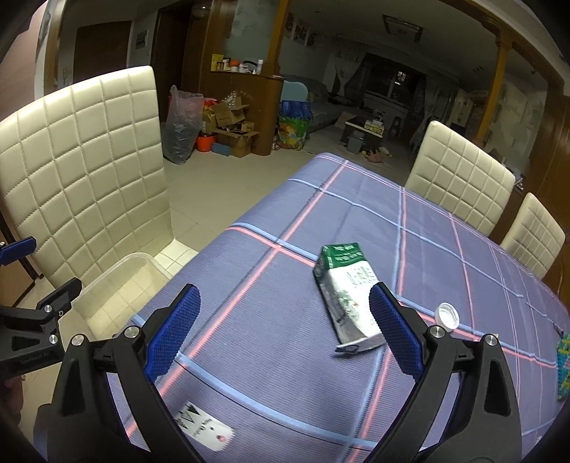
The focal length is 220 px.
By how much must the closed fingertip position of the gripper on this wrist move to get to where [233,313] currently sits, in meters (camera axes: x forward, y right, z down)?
(0.059, -0.047, 0.042)

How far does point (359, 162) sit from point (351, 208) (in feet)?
8.846

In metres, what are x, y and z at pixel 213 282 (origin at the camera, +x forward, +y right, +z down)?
(0.209, -0.071, 0.054)

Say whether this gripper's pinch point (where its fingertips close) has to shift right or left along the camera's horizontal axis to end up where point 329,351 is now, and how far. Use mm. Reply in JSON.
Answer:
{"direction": "right", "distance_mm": 40}

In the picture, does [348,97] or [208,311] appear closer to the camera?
[208,311]

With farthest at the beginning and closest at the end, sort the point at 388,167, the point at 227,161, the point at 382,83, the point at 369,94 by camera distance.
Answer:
the point at 369,94, the point at 382,83, the point at 388,167, the point at 227,161

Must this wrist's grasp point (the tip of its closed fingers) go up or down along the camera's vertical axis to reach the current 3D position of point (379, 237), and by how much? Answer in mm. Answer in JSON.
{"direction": "up", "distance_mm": 24}

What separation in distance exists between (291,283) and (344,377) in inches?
4.39

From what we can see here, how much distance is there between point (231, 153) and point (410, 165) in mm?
3106

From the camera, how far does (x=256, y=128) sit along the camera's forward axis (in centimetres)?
211.7

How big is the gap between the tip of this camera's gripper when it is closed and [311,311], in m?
0.092

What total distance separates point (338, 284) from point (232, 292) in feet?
0.333

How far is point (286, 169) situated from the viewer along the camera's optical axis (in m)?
2.145

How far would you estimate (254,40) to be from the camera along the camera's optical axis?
5.745 feet

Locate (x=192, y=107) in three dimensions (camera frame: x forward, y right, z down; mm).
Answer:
(1720, -866, -1149)

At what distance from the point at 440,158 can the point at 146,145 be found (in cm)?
79.5

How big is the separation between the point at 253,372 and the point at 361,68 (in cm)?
626.0

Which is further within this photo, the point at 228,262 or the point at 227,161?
the point at 227,161

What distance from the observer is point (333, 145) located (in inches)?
120.78

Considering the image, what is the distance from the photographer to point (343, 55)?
418.0 cm

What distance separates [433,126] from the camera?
498mm

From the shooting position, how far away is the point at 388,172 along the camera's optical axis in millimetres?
2796

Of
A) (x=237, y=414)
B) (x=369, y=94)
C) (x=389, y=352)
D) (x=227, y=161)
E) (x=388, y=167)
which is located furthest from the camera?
(x=369, y=94)

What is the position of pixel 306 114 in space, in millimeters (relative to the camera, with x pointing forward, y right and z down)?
(2366, 260, -1354)

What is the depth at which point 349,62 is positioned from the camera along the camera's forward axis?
13.932 feet

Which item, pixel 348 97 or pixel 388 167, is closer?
pixel 388 167

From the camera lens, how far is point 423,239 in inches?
13.24
